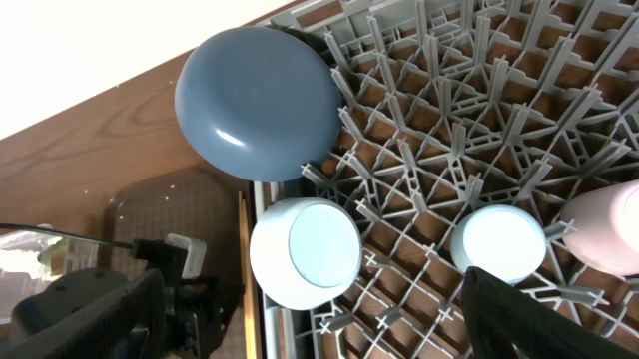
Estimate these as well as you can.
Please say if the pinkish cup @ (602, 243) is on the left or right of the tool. Right, no doubt.
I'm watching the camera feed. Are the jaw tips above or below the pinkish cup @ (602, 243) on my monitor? In the shot, the jaw tips are below the pinkish cup @ (602, 243).
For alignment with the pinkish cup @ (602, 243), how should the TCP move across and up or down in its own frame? It's 21.6 centimeters right and 7.5 centimeters down.
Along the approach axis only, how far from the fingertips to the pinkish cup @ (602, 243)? I'd say 13.0 centimeters.
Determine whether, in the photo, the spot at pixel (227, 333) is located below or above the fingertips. In the photo, the spot at pixel (227, 333) is below the fingertips.
